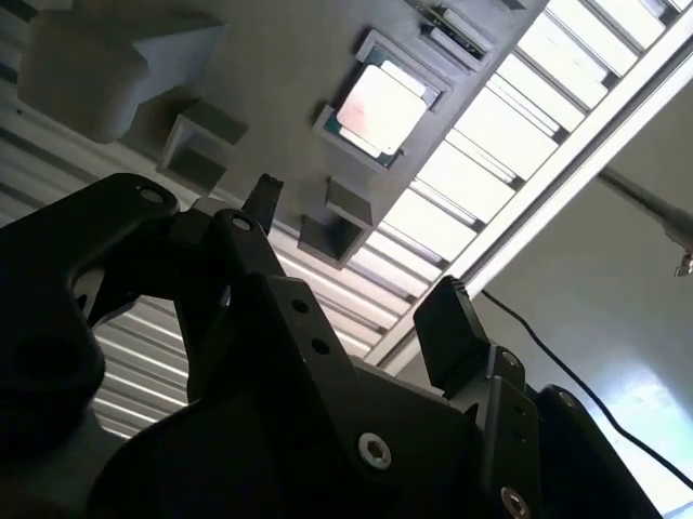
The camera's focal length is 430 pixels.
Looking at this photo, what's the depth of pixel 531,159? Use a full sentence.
Pixel 531,159 is at a depth of 28.6 cm.
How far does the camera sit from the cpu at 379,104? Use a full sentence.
As far as I can tell, the cpu at 379,104 is 24.6 cm from the camera.
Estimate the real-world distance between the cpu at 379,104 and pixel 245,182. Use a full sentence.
Pixel 245,182 lies at a distance from the cpu at 379,104 of about 10.2 cm.
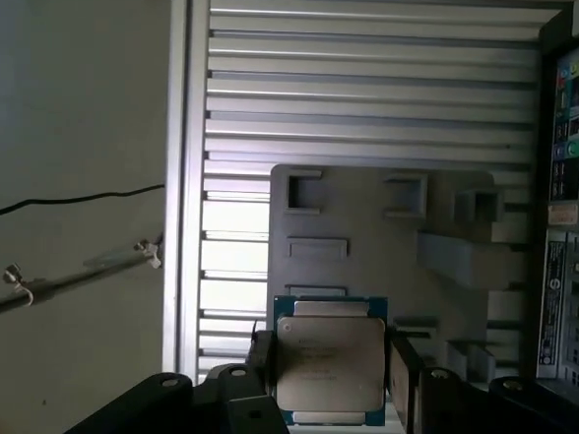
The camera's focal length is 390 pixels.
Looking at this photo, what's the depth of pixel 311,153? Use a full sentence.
Pixel 311,153 is at a depth of 38.5 cm.
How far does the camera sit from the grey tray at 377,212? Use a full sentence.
As far as I can tell, the grey tray at 377,212 is 37.6 cm from the camera.
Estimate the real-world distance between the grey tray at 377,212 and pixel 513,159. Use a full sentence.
Pixel 513,159 lies at a distance from the grey tray at 377,212 of about 14.5 cm.
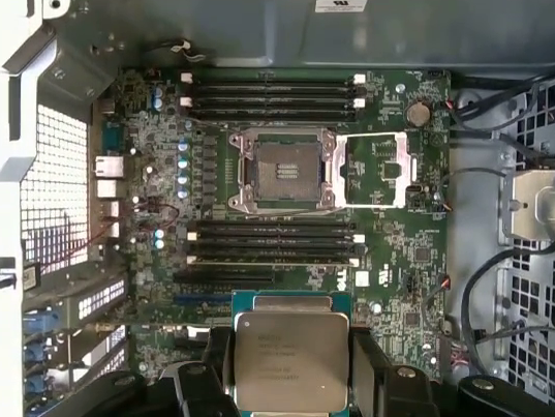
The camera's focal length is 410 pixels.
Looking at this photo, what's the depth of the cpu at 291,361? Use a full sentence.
The cpu at 291,361 is at a depth of 15.4 cm.
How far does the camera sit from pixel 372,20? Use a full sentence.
As far as I can tell, pixel 372,20 is 27.5 cm from the camera.
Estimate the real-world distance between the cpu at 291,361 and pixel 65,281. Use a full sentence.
Pixel 65,281 lies at a distance from the cpu at 291,361 of about 20.3 cm.
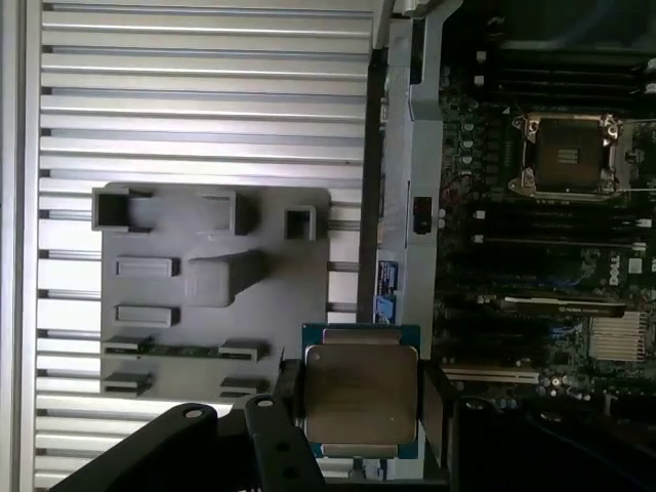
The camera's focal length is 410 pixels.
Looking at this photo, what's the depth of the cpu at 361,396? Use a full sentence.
The cpu at 361,396 is at a depth of 15.4 cm.
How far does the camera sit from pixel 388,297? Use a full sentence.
As far as I can tell, pixel 388,297 is 24.9 cm from the camera.
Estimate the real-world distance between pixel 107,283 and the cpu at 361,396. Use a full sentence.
The cpu at 361,396 lies at a distance from pixel 107,283 of about 32.7 cm.
